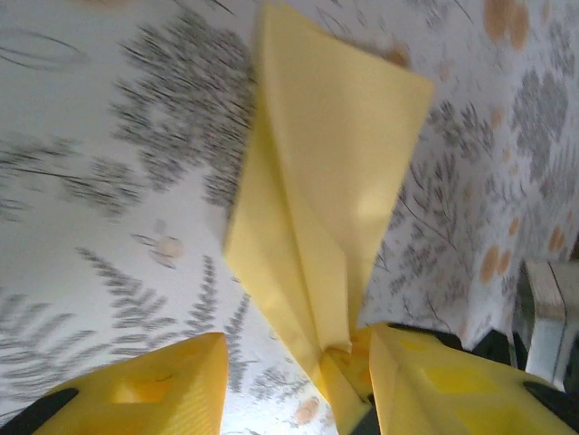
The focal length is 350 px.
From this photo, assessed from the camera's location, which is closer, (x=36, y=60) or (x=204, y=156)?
(x=36, y=60)

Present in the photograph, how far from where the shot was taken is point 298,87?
146mm

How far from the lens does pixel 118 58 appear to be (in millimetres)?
102

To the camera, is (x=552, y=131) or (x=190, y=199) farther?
(x=552, y=131)

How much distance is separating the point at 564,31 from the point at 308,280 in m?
0.350

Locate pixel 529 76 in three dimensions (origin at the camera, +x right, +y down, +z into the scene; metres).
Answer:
(0.202, -0.121, 0.298)

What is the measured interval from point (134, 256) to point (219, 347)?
5.3 centimetres

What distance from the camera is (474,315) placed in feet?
1.131

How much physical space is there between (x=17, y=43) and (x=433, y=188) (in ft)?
0.730

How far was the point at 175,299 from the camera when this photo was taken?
0.434 feet

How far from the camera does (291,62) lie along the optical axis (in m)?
0.141

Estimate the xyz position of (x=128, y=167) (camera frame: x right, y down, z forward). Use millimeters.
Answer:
(-52, -16, 111)

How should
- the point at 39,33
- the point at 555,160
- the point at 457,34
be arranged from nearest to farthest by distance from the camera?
the point at 39,33 → the point at 457,34 → the point at 555,160

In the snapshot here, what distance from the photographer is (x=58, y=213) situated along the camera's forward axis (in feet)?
0.333

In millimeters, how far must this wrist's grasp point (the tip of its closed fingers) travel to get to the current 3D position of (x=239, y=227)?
63

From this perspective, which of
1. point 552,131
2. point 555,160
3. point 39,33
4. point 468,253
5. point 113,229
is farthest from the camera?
point 555,160

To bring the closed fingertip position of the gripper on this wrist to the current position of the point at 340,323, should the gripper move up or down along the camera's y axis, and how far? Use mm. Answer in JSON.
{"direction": "down", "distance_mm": 22}

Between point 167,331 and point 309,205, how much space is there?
0.081 meters

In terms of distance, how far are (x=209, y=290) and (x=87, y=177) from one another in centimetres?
6.2

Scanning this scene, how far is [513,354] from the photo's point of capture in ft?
0.604

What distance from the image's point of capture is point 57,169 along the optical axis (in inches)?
3.90

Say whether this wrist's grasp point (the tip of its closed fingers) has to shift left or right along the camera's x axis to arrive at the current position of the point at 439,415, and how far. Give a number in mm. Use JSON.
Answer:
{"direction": "right", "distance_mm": 21}

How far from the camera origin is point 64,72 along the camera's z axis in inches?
3.74

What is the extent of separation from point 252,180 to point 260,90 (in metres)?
0.035

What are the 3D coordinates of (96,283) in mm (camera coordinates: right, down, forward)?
(-63, 21, 113)

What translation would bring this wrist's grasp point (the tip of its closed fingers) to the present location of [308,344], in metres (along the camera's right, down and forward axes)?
(0.007, 0.033, 0.094)
